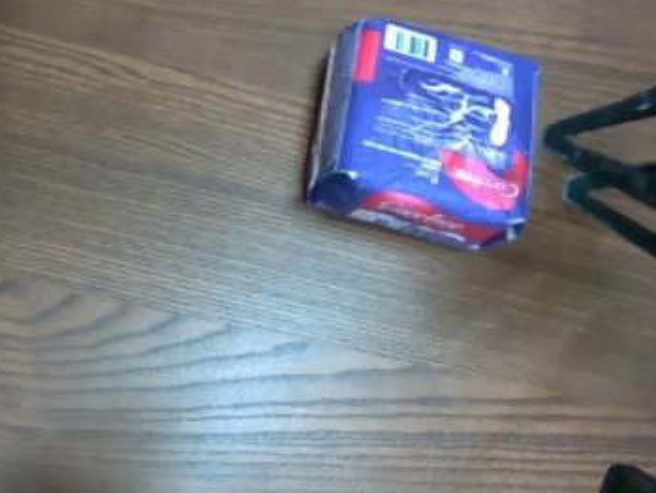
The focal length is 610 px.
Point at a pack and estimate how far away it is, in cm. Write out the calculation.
Position in the image: (429, 128)
Edge pixels: (320, 112), (532, 155)
Apparent size = √((532 − 320)² + (155 − 112)²) = 216 px
Physical size ≈ 13.2 cm
Distance = focal length × physical size ÷ apparent size = 610 × 13.2 ÷ 216 = 37.3 cm
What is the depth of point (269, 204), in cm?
39.2
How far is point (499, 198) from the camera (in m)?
0.357
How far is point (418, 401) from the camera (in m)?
0.379
